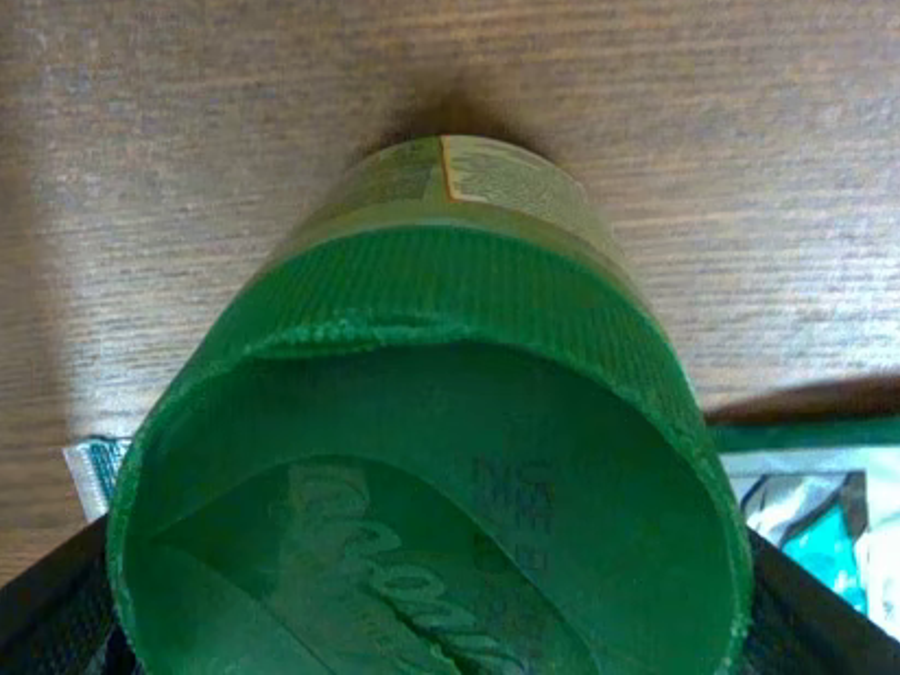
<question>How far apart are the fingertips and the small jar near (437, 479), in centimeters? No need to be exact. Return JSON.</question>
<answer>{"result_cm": 2}</answer>
